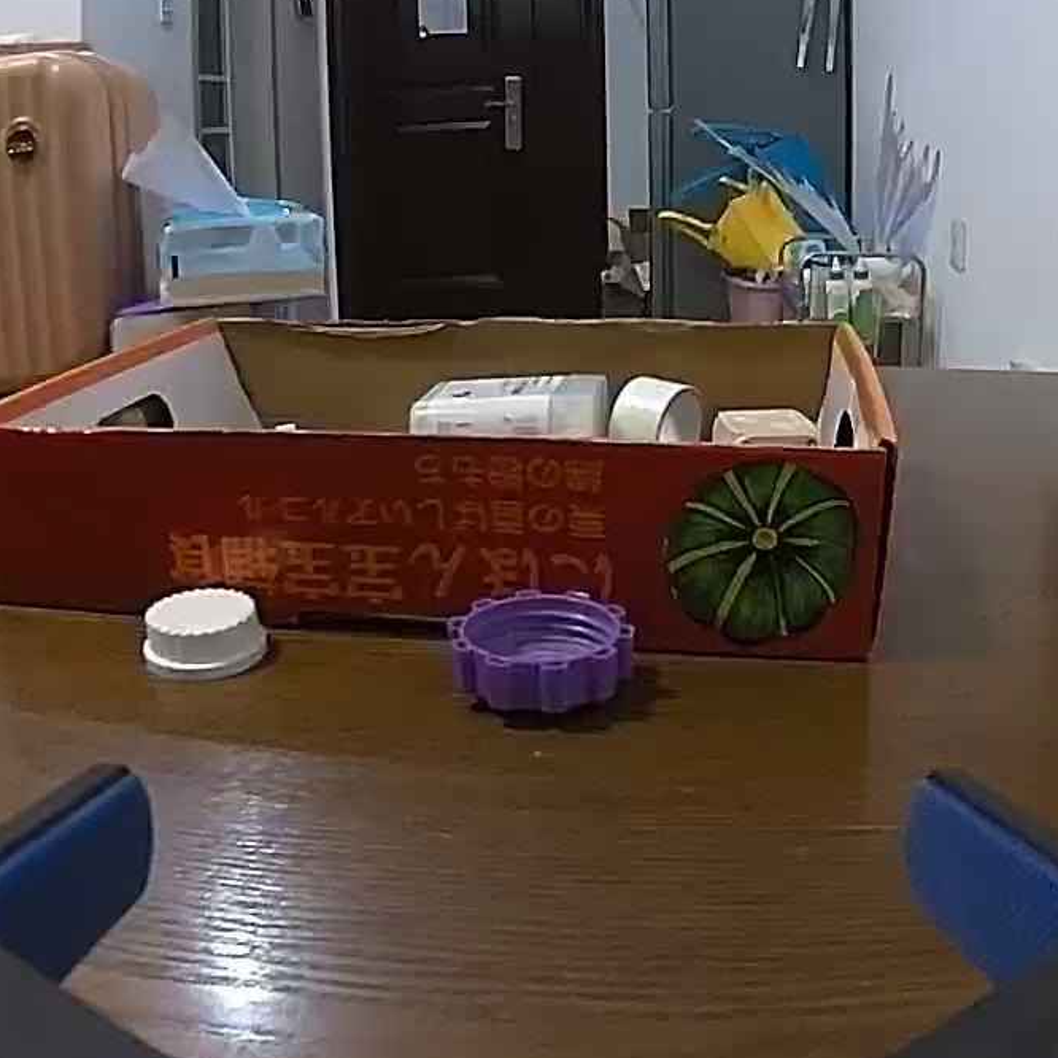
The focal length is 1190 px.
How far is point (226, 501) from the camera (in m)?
0.381
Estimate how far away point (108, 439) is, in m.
0.382
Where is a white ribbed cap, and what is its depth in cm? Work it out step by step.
Location: (205, 634)
Edges: (145, 634), (267, 634)
Size in pixels = 267 - 145 = 122 px
True size ~ 3.9 cm
Depth = focal length * true size / size in pixels = 1190 * 3.9 / 122 = 38.0 cm
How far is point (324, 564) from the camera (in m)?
0.383
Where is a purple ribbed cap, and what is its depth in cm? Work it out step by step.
Location: (542, 653)
Edges: (450, 655), (634, 655)
Size in pixels = 634 - 450 = 184 px
True size ~ 5.2 cm
Depth = focal length * true size / size in pixels = 1190 * 5.2 / 184 = 33.6 cm
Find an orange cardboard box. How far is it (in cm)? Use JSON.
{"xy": [372, 547], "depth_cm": 37.7}
